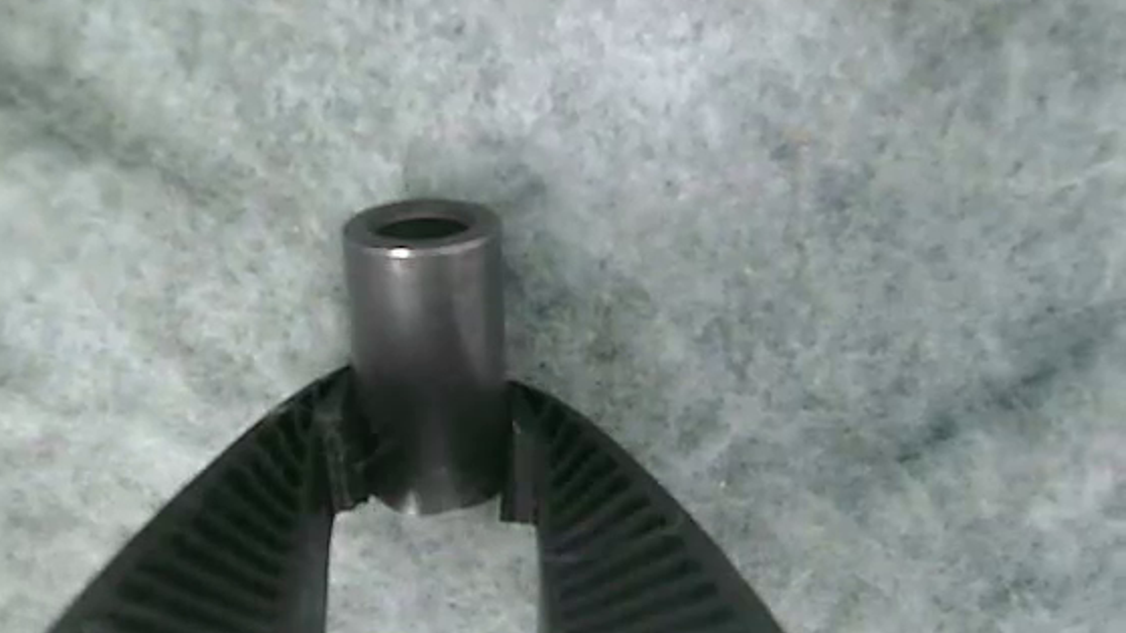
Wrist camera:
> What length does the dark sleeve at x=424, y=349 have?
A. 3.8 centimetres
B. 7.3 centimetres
A
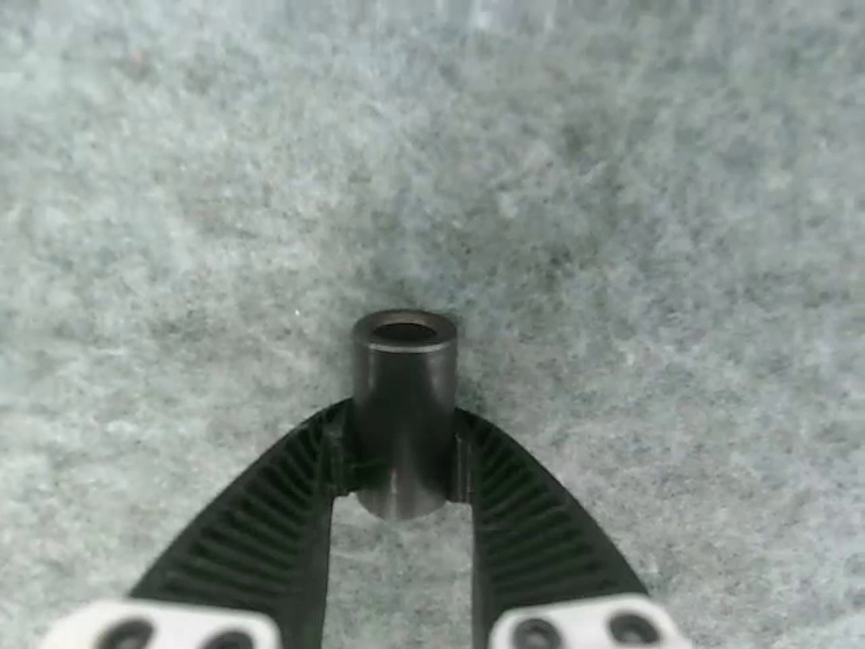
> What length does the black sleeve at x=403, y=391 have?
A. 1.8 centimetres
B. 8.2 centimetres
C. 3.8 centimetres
C
